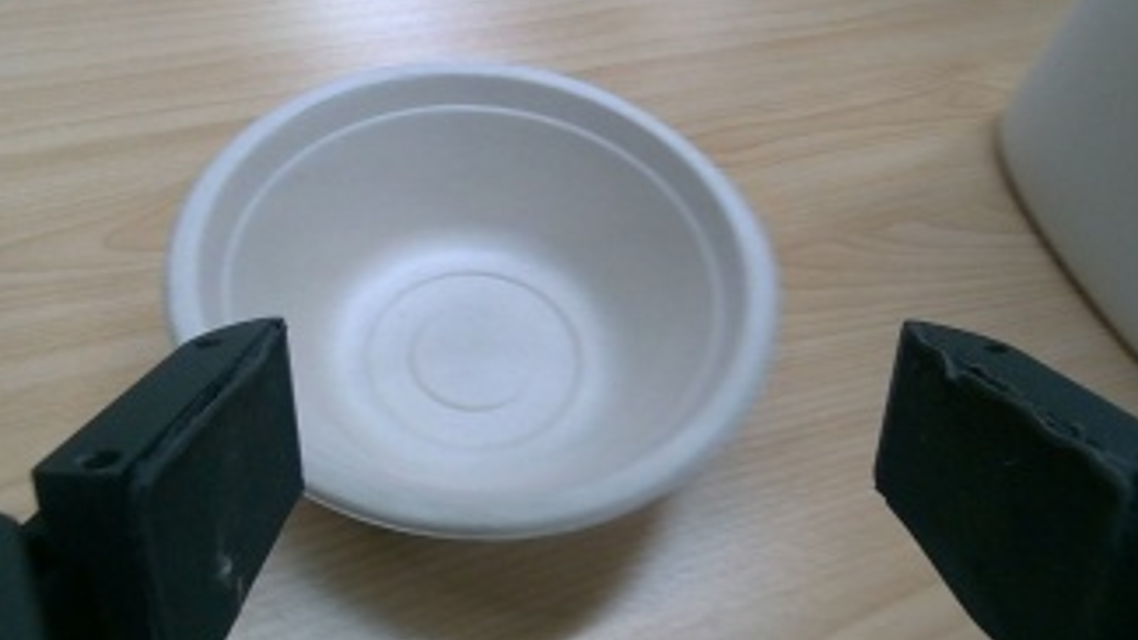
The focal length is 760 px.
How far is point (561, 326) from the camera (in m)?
0.21
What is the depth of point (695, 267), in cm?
18.9
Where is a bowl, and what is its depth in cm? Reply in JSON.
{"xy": [498, 246], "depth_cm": 22.8}
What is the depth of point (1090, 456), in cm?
7.0
